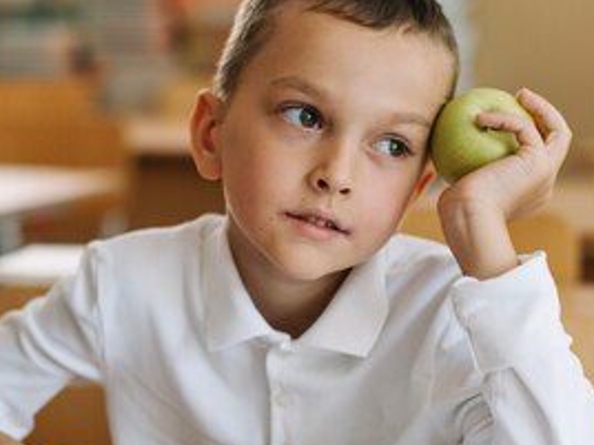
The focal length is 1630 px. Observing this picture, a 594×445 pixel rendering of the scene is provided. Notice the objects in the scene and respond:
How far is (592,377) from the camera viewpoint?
167 cm

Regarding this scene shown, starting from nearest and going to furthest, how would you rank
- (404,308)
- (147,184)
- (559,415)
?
(559,415)
(404,308)
(147,184)

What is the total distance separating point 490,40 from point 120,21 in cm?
156

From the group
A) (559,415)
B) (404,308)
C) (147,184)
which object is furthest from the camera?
(147,184)

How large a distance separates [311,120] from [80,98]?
4615mm

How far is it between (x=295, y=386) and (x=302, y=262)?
0.53 ft

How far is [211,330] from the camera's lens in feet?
4.95

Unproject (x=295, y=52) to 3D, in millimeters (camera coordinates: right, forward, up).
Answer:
(-1, 1419, 148)

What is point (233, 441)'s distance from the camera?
1.53 m

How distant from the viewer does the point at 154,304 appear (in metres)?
1.56

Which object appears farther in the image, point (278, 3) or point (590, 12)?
point (590, 12)

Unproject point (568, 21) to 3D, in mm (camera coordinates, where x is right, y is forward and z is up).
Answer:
(1116, 6742, 828)

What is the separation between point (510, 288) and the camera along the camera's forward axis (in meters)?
1.27

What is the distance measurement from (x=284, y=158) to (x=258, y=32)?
0.15 metres

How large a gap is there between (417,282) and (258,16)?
28cm

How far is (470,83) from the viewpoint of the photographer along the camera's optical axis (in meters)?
6.85

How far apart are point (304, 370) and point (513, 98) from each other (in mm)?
321

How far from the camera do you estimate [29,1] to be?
706 cm

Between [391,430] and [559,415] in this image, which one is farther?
[391,430]

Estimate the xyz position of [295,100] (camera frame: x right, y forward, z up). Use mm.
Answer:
(-1, 1405, 105)

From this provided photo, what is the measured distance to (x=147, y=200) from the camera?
5.82 meters

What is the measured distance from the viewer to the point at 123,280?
158cm
